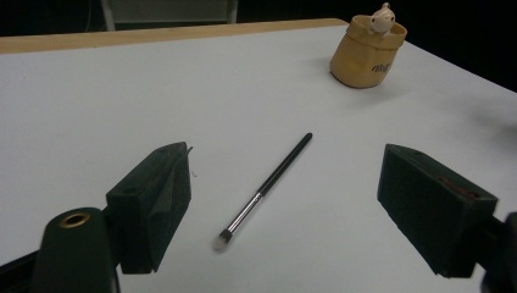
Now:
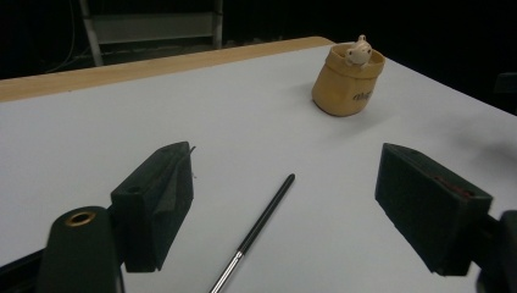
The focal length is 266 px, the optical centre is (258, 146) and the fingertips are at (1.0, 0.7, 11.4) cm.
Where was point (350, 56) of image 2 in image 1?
[372, 24]
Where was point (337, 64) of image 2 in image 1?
[358, 33]
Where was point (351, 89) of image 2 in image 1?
[371, 60]
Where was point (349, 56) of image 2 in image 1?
[371, 24]
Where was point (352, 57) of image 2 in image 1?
[375, 25]
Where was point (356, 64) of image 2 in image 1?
[378, 32]
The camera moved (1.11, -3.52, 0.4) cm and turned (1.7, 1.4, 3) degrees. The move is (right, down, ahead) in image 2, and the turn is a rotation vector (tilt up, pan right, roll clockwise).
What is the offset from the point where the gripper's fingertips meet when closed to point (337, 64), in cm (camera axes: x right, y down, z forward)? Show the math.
Same point in image 1: (358, 33)
Lens distortion: small
With the camera's turn undone = (358, 33) rotated by (-1.7, -1.4, -3) degrees = (344, 38)
Disparity in y = 38 - 64 = -26 px
Pixels from centre = 38 - 146 = -108 px
Depth = (focal length × move down - pixels from centre × move ahead) / disparity = (266 × (-3.52) - (-108) × 0.4) / (-26) = (-936.32 - (-43.2)) / (-26) = -893.12 / (-26) = 34.4 cm
Right of the camera = (x - centre x) × depth / focal length = (337 - 258) × 34.4 / 266 = 10.2 cm
Down from the camera = (y - centre y) × depth / focal length = (64 - 146) × 34.4 / 266 = -10.6 cm
Offset = (right, down, depth) - fingertips = (10.2, -10.6, 34.4) - (1.0, 0.7, 11.4) = (9.2, -11.3, 23.0) cm
Between the fingers? no
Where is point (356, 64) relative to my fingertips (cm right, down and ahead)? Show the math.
Same point in image 1: (378, 32)
Lens distortion: small
With the camera's turn undone = (378, 32) rotated by (-1.7, -1.4, -3) degrees = (363, 37)
Disparity in y = 37 - 64 = -27 px
Pixels from centre = 37 - 146 = -109 px
Depth = (focal length × move down - pixels from centre × move ahead) / disparity = (266 × (-3.52) - (-109) × 0.4) / (-27) = (-936.32 - (-43.6)) / (-27) = -892.72 / (-27) = 33.1 cm
Right of the camera = (x - centre x) × depth / focal length = (356 - 258) × 33.1 / 266 = 12.2 cm
Down from the camera = (y - centre y) × depth / focal length = (64 - 146) × 33.1 / 266 = -10.2 cm
Offset = (right, down, depth) - fingertips = (12.2, -10.2, 33.1) - (1.0, 0.7, 11.4) = (11.2, -10.9, 21.7) cm
Between the fingers? no
